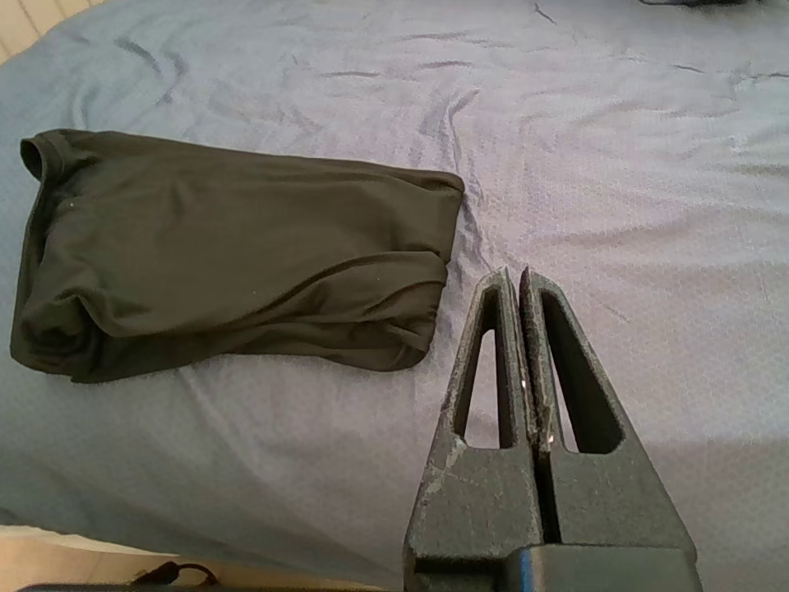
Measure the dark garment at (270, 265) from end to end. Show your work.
True span ≈ 32.7 cm
Edge pixels: (22, 253), (446, 275)
Span in the image = √((446 − 22)² + (275 − 253)²) = 425 px
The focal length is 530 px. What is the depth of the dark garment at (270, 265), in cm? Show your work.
Depth = focal length × true span ÷ span in the image = 530 × 32.7 ÷ 425 = 40.8 cm
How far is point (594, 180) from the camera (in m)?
0.553
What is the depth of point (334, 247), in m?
0.429
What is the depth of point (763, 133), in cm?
61.9
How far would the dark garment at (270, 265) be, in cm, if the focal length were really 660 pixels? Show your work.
Depth = focal length × true span ÷ span in the image = 660 × 32.7 ÷ 425 = 50.8 cm
